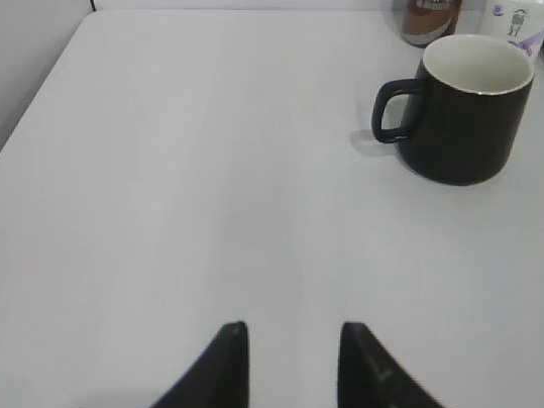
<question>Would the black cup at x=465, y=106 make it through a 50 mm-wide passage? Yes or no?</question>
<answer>no</answer>
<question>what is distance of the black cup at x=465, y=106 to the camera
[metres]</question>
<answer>0.355</answer>
